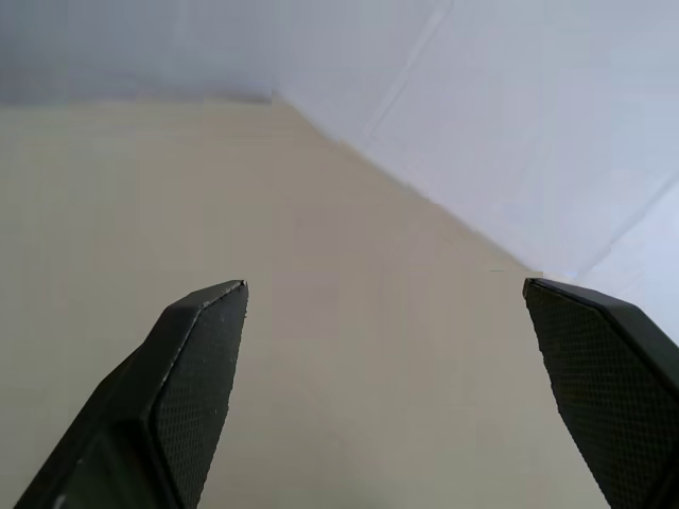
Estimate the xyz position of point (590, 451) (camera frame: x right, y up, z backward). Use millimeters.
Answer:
(46, -36, -77)

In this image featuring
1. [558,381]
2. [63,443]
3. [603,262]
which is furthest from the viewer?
[603,262]

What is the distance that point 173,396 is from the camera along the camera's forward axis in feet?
0.208

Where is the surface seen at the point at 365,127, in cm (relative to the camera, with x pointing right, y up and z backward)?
(4.9, 25.6, -82.5)

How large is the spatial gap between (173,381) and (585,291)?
3.13 inches

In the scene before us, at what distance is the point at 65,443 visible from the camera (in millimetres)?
55

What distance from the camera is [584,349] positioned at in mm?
78

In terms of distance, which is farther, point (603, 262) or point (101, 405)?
point (603, 262)

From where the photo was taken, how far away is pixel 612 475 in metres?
0.070

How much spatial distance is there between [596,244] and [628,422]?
83.5 cm

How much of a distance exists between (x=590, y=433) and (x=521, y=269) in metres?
0.763

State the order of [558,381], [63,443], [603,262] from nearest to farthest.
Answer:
1. [63,443]
2. [558,381]
3. [603,262]

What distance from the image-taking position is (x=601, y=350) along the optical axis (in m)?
0.073

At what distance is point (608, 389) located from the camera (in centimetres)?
7.2

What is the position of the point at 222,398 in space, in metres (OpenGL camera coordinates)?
(-0.024, -0.028, -0.083)

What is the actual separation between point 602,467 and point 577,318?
2.6 cm

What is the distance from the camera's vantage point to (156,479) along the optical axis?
6.1 centimetres

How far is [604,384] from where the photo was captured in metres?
0.073

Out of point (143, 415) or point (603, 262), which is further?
point (603, 262)

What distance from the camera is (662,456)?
61 millimetres

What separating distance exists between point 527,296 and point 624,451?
4.0cm

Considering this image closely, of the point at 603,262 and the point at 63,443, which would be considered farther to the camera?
the point at 603,262

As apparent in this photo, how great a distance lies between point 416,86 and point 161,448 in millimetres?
804
